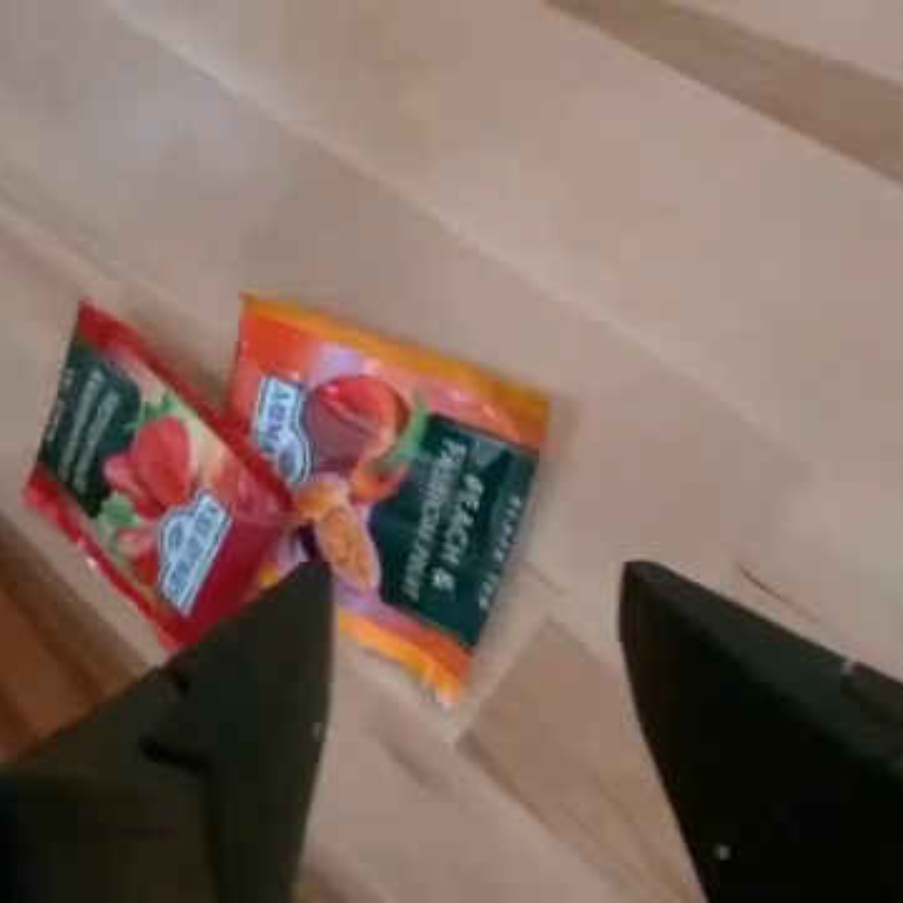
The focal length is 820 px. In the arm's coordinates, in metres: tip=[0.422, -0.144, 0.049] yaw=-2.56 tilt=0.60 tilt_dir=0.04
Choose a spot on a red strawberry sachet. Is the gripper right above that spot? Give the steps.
Red strawberry sachet: at (156, 487)
Where the gripper would land: (609, 536)
Offset right in the image ~ -0.105 m
Offset up in the image ~ 0.003 m
Image right, in the arm's axes = (cos(yaw), sin(yaw)) = (cos(-2.56), sin(-2.56)) = (-0.836, -0.549)
Image up, in the arm's axes = (-sin(yaw), cos(yaw)) = (0.549, -0.836)
Move = offset right * image right + offset up * image up = -0.105 * (-0.836, -0.549) + 0.003 * (0.549, -0.836) = (0.089, 0.055) m
Goal = tip + move = (0.422, -0.144) + (0.089, 0.055) = (0.511, -0.089) m
Distance to move = sqrt(0.089**2 + 0.055**2) = 0.105 m
Lined up (within 0.02 m)? 0.105 >= 0.02, so no
